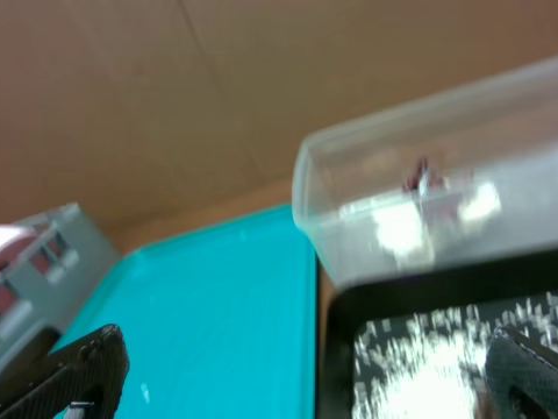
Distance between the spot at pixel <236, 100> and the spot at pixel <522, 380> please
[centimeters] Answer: 54.9 cm
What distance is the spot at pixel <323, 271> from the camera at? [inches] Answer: 15.2 in
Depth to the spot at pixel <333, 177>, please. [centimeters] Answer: 44.5 cm
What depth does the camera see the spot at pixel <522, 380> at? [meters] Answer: 0.076 m
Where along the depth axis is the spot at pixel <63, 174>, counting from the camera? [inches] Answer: 26.7 in
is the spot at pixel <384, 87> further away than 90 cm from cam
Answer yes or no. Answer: no
